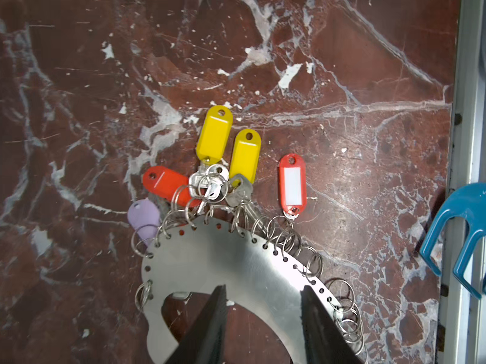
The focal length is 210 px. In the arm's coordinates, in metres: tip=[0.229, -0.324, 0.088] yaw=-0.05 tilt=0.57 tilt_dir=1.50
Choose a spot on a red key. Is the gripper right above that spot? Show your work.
Red key: pixel (292, 164)
Going straight down, the gripper lands at: (260, 260)
Gap right in the picture: about 0.026 m
Gap up in the picture: about 0.072 m
Picture right, in the arm's axes = (cos(yaw), sin(yaw)) = (cos(-0.05), sin(-0.05)) = (0.999, -0.050)
Picture up, in the arm's axes = (-sin(yaw), cos(yaw)) = (0.050, 0.999)
Move = gap right * picture right + gap up * picture up = 0.026 * (0.999, -0.050) + 0.072 * (0.050, 0.999) = (0.030, 0.071) m
Goal = tip + move = (0.229, -0.324) + (0.030, 0.071) = (0.259, -0.253) m
Distance to move = sqrt(0.030^2 + 0.071^2) = 0.077 m
Lined up (within 0.02 m)? 0.077 >= 0.02, so no
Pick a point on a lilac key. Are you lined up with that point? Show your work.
Lilac key: pixel (142, 213)
Going straight down, the gripper lands at: (260, 260)
Gap right in the picture: about -0.098 m
Gap up in the picture: about 0.034 m
Picture right, in the arm's axes = (cos(yaw), sin(yaw)) = (cos(-0.05), sin(-0.05)) = (0.999, -0.050)
Picture up, in the arm's axes = (-sin(yaw), cos(yaw)) = (0.050, 0.999)
Move = gap right * picture right + gap up * picture up = -0.098 * (0.999, -0.050) + 0.034 * (0.050, 0.999) = (-0.096, 0.039) m
Goal = tip + move = (0.229, -0.324) + (-0.096, 0.039) = (0.133, -0.285) m
Distance to move = sqrt((-0.096)^2 + 0.039^2) = 0.104 m
Lined up (within 0.02 m)? 0.104 >= 0.02, so no
